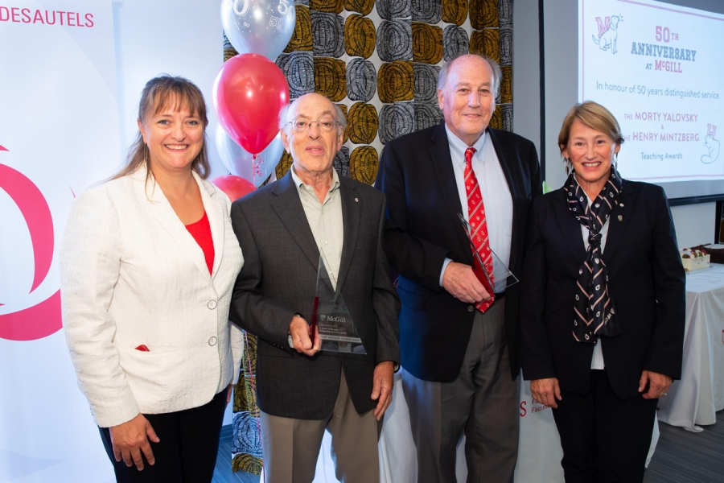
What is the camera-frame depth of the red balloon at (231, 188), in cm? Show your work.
Opposite edges: (211, 181), (256, 187)
Actual size across the view ≈ 22.9 cm
Size in pixels = √((256 − 211)² + (187 − 181)²) = 45 px
Focal length ≈ 520 px
Distance from the camera = focal length × actual size ÷ size in pixels = 520 × 22.9 ÷ 45 = 264.6 cm
